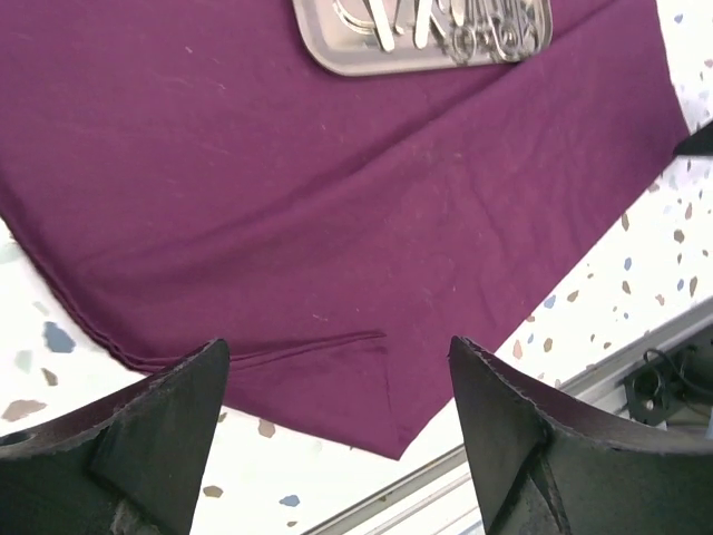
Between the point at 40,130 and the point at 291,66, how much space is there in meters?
0.161

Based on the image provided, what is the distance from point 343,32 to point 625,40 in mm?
329

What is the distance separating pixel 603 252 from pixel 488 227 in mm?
156

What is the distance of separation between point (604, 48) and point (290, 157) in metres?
0.360

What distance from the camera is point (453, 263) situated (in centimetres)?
37.2

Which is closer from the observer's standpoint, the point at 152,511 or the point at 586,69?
the point at 152,511

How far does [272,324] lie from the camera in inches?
12.17

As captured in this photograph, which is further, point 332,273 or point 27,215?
point 332,273

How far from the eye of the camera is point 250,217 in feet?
0.985

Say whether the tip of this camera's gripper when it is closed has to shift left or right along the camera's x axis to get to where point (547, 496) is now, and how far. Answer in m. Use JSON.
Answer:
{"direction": "right", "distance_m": 0.040}

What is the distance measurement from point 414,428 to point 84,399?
0.791 feet

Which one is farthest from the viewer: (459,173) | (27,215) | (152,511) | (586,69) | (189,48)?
(586,69)

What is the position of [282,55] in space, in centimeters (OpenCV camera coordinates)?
(-5.7, -15.2, 30.5)

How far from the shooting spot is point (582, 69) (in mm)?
430

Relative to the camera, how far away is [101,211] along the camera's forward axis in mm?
263

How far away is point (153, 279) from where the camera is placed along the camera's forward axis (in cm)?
27.6

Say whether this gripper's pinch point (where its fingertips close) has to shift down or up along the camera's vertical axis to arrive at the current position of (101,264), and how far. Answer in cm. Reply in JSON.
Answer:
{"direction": "up", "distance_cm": 2.8}

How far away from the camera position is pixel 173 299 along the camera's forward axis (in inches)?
11.08

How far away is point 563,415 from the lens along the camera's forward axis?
81 mm

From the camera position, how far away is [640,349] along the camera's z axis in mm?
484

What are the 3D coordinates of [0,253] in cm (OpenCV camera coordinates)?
(-20.6, -1.0, 24.3)

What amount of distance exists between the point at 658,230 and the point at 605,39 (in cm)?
21.6

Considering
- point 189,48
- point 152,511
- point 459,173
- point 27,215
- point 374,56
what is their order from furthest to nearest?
point 459,173, point 374,56, point 189,48, point 27,215, point 152,511

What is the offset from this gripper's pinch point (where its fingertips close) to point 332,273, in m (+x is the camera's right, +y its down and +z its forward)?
(-0.015, -0.023, 0.178)

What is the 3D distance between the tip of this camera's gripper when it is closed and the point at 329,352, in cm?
18.3

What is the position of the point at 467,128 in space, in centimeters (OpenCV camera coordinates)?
(8.9, -12.3, 37.4)
